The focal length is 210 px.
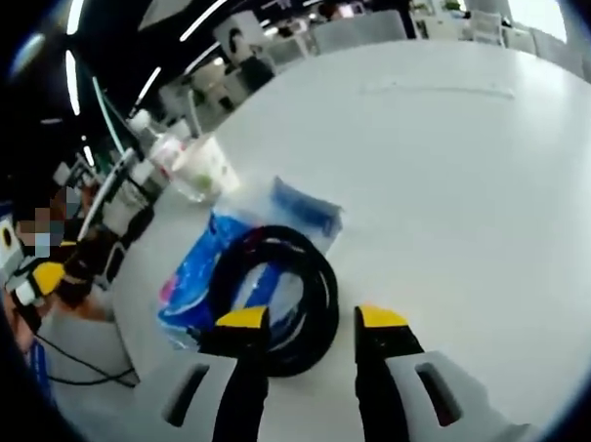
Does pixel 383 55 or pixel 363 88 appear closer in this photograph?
pixel 363 88

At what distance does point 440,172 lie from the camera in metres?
0.147

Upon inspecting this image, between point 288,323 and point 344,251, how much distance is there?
66mm

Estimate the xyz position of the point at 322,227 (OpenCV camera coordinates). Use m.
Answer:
(0.020, 0.005, 0.150)

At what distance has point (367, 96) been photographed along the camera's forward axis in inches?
11.04

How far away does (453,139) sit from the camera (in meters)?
0.157

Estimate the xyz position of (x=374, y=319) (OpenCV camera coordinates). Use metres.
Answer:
(0.037, 0.047, 0.086)

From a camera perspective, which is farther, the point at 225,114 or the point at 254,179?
the point at 225,114

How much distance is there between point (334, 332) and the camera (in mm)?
110

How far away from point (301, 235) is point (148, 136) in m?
0.255

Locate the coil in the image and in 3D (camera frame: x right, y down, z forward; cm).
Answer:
(275, 294), at (-1.5, 5.5, 14.8)

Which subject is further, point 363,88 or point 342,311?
point 363,88

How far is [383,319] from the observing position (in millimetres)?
84

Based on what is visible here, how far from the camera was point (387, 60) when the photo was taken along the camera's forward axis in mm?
372

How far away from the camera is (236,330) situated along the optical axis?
0.252ft

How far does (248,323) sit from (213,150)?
0.206 meters

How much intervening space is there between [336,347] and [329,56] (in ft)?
2.942

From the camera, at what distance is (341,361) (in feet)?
0.346
